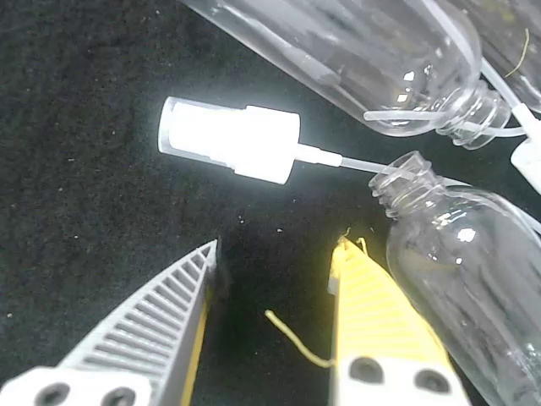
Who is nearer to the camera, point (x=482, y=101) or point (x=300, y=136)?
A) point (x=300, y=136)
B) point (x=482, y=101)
B
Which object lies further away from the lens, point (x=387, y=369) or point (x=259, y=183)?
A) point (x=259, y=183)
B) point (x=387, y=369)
A
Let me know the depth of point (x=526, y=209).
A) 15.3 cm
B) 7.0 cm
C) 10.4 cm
A
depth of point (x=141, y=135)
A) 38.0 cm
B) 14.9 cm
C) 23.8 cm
B
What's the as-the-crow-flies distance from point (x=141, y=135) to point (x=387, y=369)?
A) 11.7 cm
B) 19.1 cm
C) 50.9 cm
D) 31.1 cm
A
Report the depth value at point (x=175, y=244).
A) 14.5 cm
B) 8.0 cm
A
